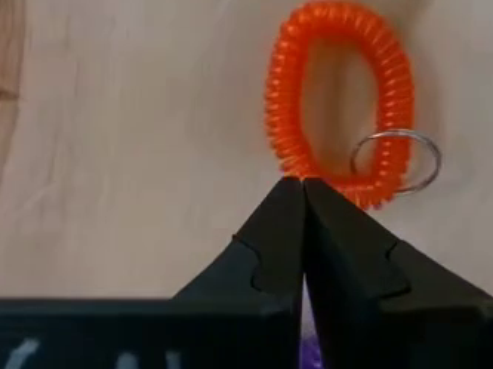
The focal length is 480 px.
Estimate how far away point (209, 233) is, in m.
0.150
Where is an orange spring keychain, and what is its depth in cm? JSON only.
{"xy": [330, 20], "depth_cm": 12.6}
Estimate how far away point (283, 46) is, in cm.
12.8
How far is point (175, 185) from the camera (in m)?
0.146
